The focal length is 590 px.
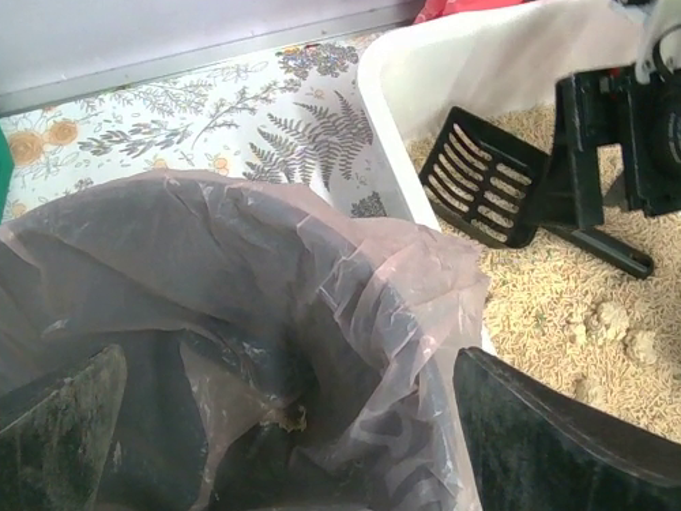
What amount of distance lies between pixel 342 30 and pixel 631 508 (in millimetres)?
622

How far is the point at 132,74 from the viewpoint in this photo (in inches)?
23.28

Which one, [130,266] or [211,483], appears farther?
[211,483]

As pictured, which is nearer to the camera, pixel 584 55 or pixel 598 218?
pixel 598 218

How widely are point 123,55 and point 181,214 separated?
1.328 ft

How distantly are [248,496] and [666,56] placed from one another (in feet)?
1.258

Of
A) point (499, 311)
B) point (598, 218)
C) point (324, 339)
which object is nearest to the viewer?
point (324, 339)

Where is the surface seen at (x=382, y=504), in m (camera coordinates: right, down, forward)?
(0.018, 0.110, 0.256)

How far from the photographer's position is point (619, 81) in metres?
0.376

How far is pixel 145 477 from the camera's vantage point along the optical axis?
0.378m

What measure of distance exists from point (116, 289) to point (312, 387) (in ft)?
0.547

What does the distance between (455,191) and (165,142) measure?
0.279 meters

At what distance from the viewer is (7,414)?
91 millimetres

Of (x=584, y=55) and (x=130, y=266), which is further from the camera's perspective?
(x=584, y=55)

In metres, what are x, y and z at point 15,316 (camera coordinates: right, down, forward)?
(-0.159, 0.030, 0.273)

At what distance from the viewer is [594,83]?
1.246 feet

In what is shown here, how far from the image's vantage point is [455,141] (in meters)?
0.542

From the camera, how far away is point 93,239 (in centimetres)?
26.1

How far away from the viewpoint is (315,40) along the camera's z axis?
62.5 cm

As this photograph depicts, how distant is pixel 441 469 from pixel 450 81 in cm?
36.8

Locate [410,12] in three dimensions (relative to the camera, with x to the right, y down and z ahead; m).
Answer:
(0.075, -0.263, 0.654)

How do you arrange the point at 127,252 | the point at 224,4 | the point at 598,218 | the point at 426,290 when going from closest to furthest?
the point at 426,290 < the point at 127,252 < the point at 598,218 < the point at 224,4

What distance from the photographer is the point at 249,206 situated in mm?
254
